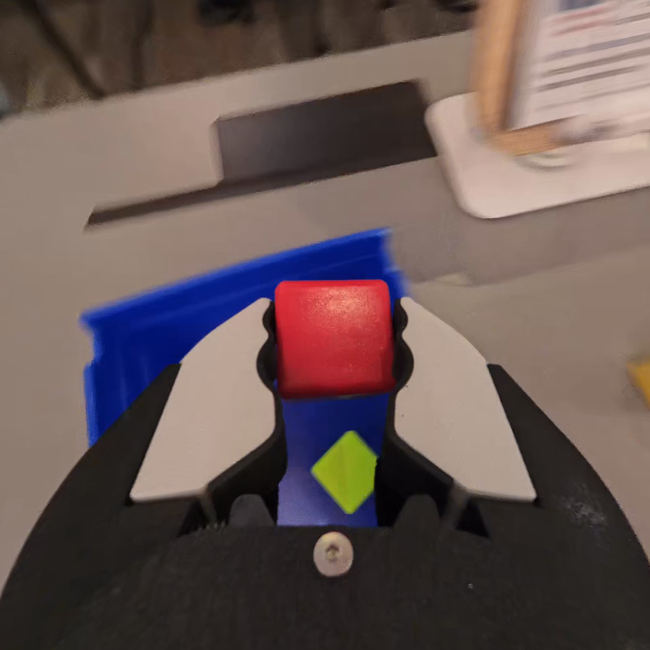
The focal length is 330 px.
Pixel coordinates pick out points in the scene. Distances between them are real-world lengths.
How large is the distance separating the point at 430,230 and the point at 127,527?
343mm

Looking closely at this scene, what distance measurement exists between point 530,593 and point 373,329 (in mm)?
80

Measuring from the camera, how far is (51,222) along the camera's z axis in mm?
373

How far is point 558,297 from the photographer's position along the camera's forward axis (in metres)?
0.308

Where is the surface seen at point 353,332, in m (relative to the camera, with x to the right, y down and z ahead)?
(0.011, 0.003, 0.114)

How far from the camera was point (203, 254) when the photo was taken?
34.9 cm

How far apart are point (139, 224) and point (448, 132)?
35.7cm

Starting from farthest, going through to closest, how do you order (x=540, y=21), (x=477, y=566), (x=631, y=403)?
1. (x=631, y=403)
2. (x=540, y=21)
3. (x=477, y=566)

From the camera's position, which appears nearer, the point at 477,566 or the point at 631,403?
the point at 477,566

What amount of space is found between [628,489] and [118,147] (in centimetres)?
61.3

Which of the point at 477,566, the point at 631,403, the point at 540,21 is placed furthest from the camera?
the point at 631,403

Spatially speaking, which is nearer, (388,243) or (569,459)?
(569,459)

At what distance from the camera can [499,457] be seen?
0.214 ft

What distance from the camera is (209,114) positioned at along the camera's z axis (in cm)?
40.4

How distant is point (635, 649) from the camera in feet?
0.135

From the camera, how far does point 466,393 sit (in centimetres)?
8.0

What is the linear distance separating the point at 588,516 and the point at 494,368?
0.039 metres

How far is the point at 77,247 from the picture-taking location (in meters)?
0.362

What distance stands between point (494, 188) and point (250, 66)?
4.892 ft

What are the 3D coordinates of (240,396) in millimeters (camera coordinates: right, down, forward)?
(-20, 18, 82)

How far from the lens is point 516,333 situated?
0.301 metres

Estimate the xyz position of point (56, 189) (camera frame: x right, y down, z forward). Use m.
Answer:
(-0.301, -0.153, 0.386)
